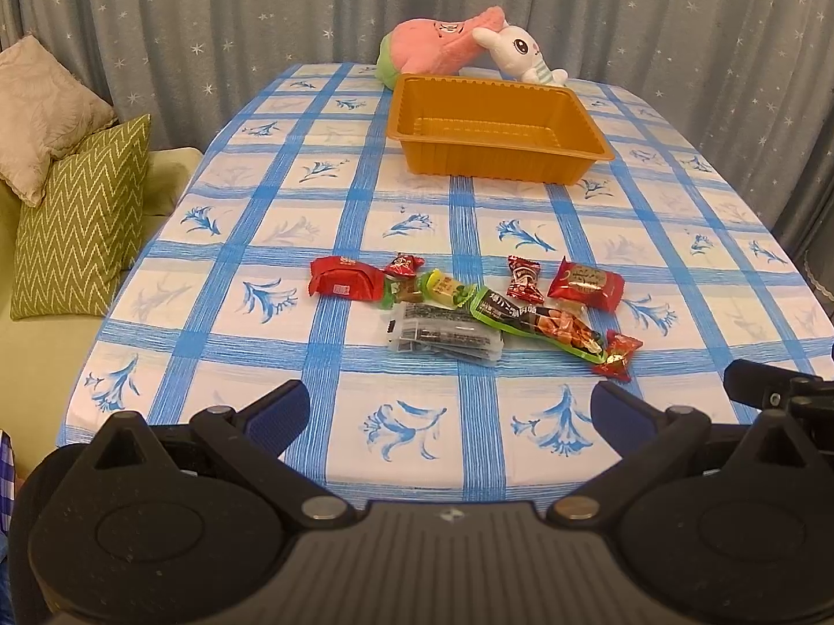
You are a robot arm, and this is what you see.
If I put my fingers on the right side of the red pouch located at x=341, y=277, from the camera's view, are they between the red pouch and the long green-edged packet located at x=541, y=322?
yes

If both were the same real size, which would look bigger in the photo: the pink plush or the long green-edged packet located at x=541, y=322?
the long green-edged packet

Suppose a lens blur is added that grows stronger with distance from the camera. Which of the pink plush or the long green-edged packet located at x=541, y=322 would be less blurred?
the long green-edged packet

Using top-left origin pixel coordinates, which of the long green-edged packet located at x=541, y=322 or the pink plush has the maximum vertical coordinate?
the long green-edged packet

